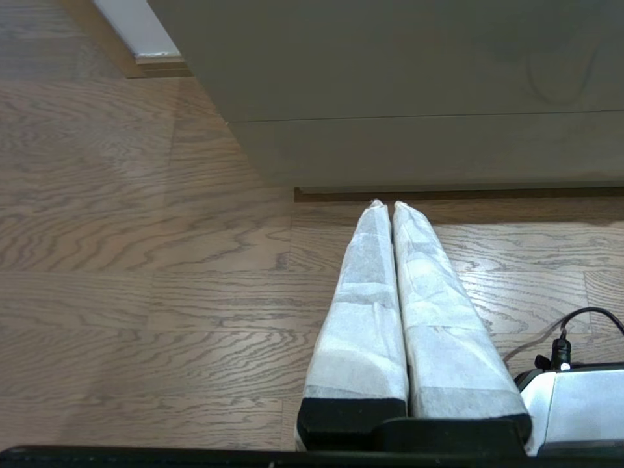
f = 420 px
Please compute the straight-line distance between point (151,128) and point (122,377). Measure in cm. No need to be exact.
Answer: The distance is about 59 cm.
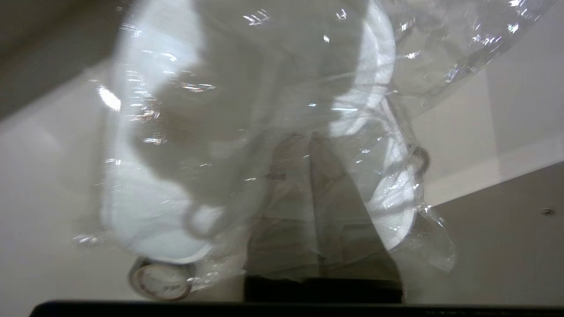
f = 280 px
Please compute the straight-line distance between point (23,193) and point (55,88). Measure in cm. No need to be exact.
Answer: The distance is about 9 cm.
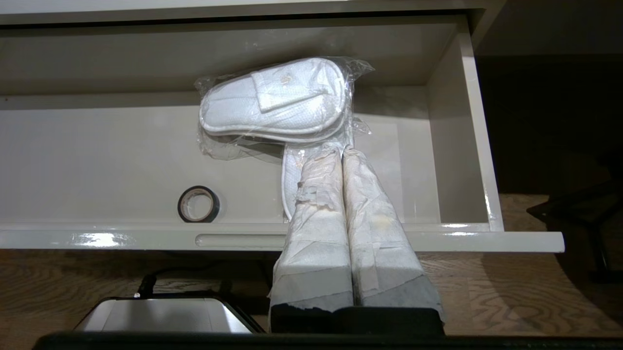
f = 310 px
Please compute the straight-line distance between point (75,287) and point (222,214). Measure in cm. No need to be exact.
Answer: The distance is about 68 cm.
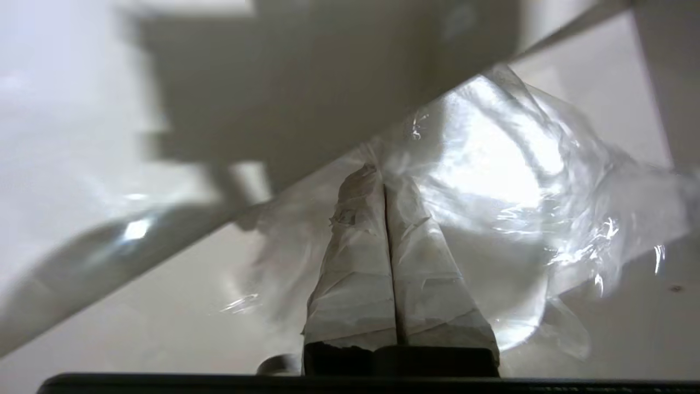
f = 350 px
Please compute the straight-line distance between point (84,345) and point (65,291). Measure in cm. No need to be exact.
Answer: The distance is about 5 cm.
